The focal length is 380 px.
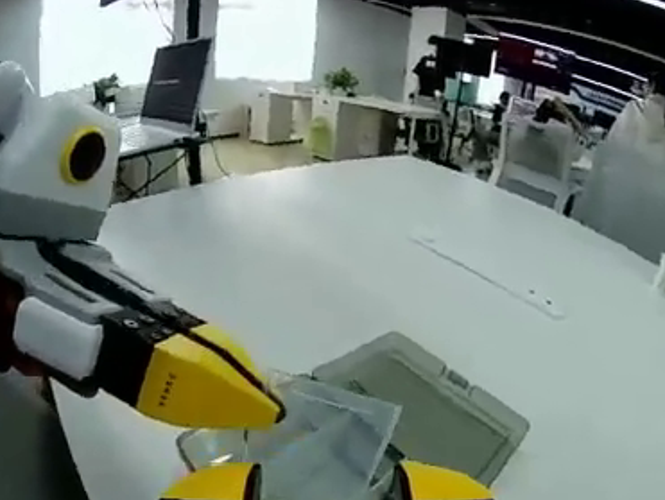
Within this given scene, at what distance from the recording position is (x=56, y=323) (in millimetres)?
92

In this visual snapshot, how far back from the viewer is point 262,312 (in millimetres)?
428

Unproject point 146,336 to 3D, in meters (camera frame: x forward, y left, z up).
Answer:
(0.106, 0.058, -0.026)

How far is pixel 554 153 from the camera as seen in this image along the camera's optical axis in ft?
6.17

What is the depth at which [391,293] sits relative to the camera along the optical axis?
49.3cm

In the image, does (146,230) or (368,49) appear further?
(368,49)

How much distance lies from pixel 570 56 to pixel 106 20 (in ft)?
15.00

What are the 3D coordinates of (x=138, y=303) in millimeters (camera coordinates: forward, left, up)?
(141, 80, -21)

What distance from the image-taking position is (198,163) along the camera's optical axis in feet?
3.39

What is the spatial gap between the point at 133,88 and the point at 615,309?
3.22 m

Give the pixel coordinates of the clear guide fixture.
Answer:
(436, 407)

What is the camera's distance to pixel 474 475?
0.23 meters

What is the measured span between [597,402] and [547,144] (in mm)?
2011

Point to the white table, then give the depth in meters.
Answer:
[552, 309], 0.499 meters

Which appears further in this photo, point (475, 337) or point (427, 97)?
point (427, 97)

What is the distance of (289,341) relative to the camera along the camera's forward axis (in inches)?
15.26

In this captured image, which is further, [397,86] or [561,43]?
[397,86]

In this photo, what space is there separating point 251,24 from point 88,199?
17.677 feet

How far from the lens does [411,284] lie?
1.706 ft
